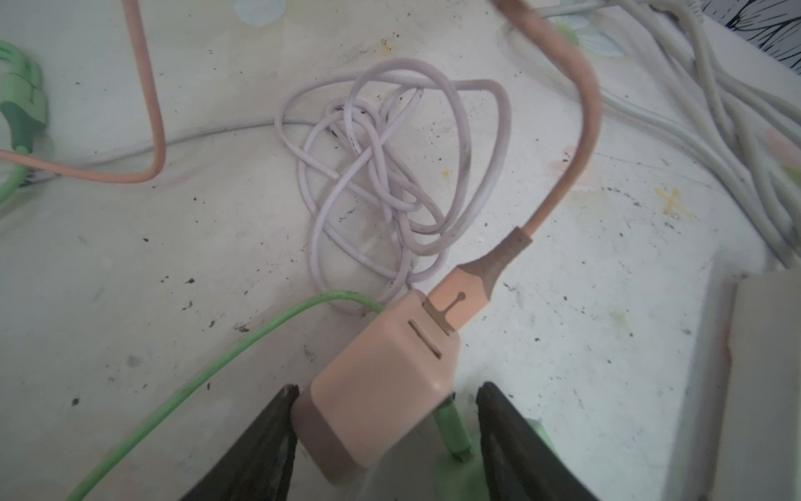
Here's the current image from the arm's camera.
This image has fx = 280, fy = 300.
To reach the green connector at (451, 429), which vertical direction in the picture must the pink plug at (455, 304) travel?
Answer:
down
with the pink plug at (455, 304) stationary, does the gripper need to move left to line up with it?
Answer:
Nope.
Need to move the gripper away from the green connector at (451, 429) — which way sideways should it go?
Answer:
left
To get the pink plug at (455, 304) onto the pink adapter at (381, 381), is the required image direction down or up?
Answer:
down
